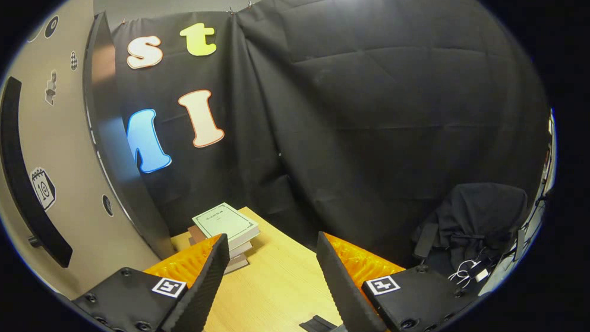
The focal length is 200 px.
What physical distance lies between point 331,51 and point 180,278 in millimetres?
868

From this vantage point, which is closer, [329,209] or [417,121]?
[417,121]

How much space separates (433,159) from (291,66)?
755 millimetres

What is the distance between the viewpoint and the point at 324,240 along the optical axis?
0.134m

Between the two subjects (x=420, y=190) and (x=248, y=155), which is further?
(x=248, y=155)

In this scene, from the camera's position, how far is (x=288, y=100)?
0.819m

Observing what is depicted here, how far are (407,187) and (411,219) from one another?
0.191 m

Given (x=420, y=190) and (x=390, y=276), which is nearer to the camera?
(x=390, y=276)

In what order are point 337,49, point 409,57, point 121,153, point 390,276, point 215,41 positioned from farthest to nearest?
point 215,41 > point 337,49 > point 409,57 > point 121,153 > point 390,276

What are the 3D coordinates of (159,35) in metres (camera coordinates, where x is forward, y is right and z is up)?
(0.556, -0.669, 0.766)

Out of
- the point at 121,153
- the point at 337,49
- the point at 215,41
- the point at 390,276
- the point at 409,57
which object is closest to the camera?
the point at 390,276

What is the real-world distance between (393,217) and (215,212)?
77.0 centimetres

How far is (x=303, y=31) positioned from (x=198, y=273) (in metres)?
0.963

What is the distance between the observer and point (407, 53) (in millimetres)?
498

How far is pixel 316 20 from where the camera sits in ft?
2.010

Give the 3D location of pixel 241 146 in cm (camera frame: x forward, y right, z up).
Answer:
(92.9, -27.1, 11.1)

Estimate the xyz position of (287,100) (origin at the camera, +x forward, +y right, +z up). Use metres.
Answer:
(0.821, -0.030, 0.338)

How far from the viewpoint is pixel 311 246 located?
0.967 meters

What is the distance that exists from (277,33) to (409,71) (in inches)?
25.48

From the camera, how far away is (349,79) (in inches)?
26.09

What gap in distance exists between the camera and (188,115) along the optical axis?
2.464 ft

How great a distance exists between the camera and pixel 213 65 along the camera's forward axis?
0.795 meters

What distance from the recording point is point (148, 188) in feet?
2.097
